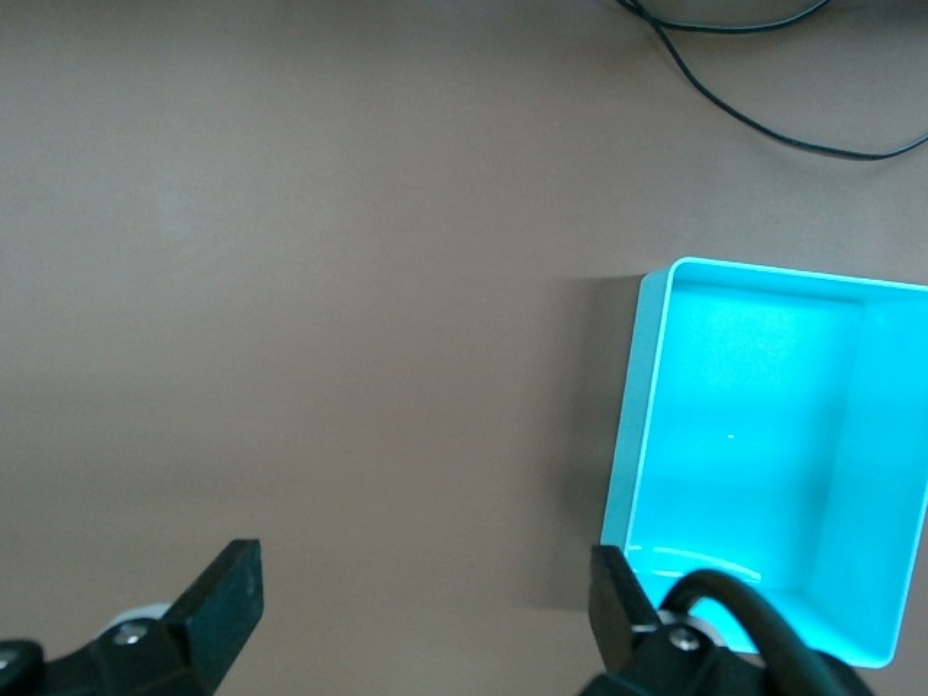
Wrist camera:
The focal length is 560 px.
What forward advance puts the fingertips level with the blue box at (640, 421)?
29.1 centimeters
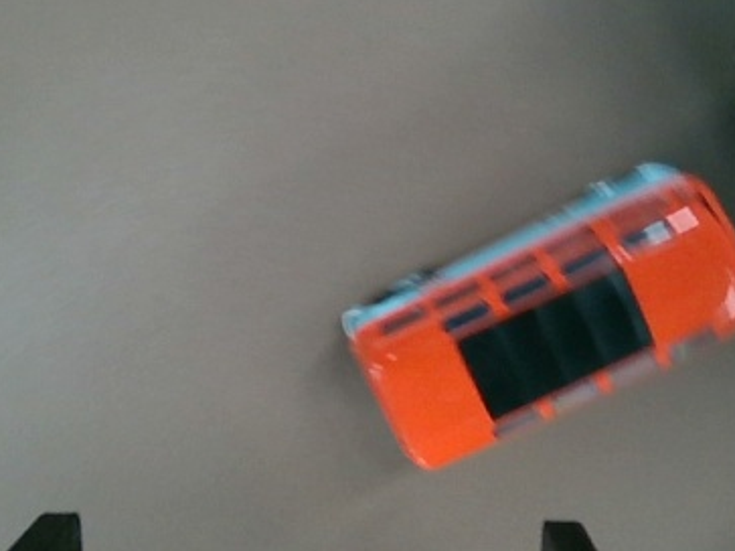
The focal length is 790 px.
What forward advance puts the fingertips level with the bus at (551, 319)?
5.8 centimeters
